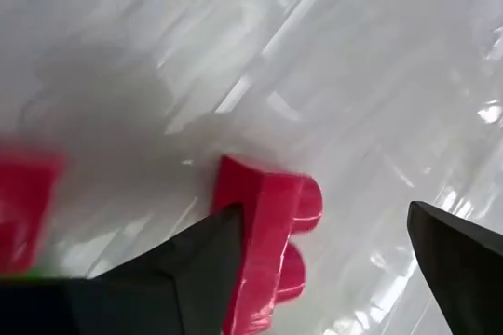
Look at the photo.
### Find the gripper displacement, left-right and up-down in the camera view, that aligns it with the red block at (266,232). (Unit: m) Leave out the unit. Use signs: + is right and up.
-0.020, -0.004

